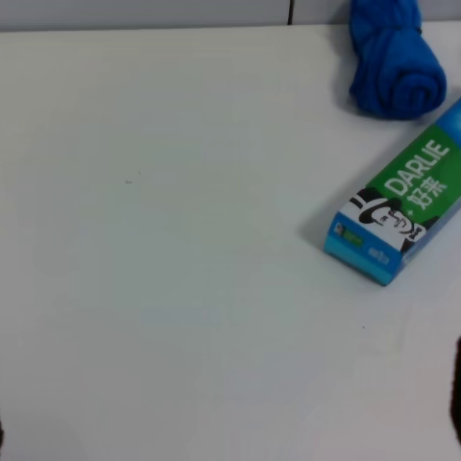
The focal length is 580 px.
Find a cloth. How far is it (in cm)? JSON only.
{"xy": [397, 59], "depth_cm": 50.0}
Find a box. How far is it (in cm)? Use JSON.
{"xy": [417, 192], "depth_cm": 42.5}
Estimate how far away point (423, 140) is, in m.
0.455
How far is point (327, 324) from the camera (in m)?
0.408
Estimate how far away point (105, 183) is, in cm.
49.0
